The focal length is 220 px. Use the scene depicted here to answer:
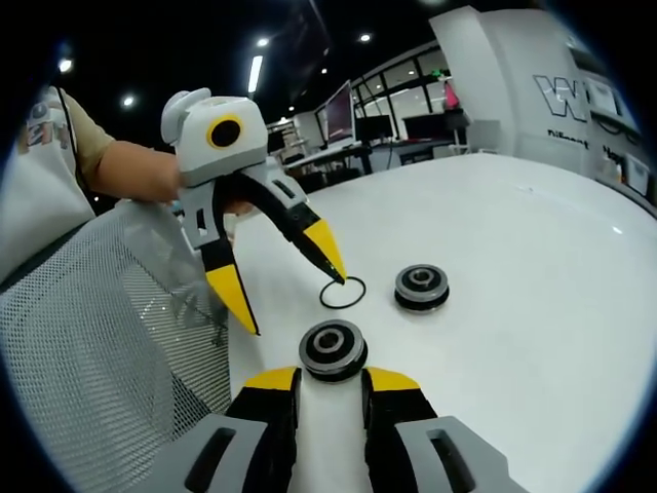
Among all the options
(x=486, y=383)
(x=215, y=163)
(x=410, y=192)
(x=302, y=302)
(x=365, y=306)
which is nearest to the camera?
(x=486, y=383)

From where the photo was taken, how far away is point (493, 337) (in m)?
0.11

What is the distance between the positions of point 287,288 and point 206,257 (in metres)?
0.11

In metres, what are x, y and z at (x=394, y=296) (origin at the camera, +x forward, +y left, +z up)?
(0.168, -0.051, -0.029)

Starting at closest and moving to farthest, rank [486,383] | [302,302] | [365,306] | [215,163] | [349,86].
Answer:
[486,383] < [215,163] < [365,306] < [302,302] < [349,86]

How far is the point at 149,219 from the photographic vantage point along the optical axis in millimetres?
225

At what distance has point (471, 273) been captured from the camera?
0.557 feet

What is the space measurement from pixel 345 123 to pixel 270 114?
403.6 cm

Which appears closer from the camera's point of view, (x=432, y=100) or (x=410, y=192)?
(x=410, y=192)

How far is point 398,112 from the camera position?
9.344 ft

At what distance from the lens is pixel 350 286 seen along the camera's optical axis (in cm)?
20.3

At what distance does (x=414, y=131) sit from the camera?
2324mm

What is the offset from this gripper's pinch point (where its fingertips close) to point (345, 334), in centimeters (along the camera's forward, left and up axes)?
(0.6, -0.5, 1.4)

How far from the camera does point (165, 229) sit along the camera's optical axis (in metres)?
0.25

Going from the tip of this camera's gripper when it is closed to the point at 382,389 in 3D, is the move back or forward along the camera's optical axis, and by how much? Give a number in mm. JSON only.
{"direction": "back", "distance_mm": 51}

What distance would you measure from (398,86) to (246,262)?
374.0cm

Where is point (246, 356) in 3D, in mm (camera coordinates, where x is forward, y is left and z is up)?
(155, 69, -79)

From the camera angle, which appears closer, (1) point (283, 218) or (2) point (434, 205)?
(1) point (283, 218)

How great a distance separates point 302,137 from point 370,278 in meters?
4.42

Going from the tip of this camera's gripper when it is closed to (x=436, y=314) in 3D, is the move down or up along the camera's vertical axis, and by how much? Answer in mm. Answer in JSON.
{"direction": "up", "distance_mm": 20}

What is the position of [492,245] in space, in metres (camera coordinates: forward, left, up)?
(0.193, -0.179, 0.015)

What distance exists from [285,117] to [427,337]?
4856mm

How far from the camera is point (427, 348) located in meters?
0.12

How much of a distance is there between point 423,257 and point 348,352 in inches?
5.42

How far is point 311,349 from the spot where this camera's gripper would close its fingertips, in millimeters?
17

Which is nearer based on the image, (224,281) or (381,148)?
(224,281)

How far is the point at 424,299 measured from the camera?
0.467ft
